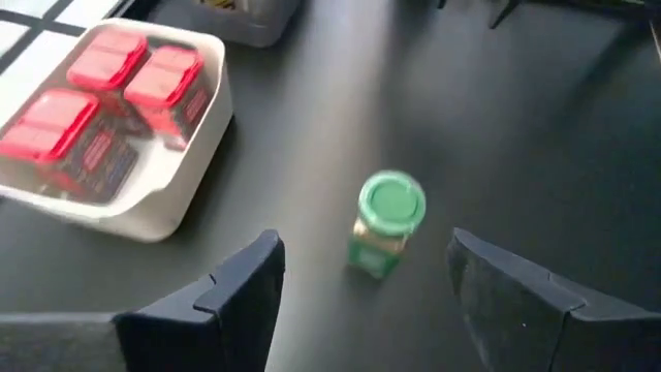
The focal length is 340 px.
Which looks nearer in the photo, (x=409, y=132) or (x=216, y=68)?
(x=216, y=68)

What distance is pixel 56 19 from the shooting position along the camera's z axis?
43.2 cm

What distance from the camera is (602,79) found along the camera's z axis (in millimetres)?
428

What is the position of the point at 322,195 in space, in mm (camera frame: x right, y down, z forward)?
(-11, 5, 336)

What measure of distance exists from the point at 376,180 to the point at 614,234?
273 millimetres

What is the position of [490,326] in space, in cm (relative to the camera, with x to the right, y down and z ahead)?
(3.9, 3.3, 8.2)

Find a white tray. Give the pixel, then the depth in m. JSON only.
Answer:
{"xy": [155, 207], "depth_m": 0.268}

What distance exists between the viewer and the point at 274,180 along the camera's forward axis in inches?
13.43

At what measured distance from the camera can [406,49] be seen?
0.438 meters

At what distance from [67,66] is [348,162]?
10.70 inches

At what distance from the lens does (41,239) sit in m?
0.305

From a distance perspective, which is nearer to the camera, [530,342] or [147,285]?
[530,342]

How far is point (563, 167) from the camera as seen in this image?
36.2 cm

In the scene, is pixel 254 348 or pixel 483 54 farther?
pixel 483 54

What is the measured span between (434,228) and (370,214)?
0.130m

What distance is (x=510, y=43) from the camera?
451 mm

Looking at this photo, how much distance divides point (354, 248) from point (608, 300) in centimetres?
21.7

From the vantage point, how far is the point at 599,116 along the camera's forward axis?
398mm
